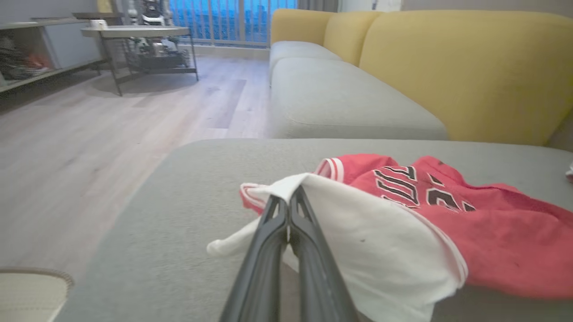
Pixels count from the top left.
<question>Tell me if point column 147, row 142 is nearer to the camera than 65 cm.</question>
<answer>no</answer>
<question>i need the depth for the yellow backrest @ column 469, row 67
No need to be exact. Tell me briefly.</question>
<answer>Maybe 64 cm.</answer>
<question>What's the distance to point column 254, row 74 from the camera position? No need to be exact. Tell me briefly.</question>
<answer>Maybe 236 cm.</answer>
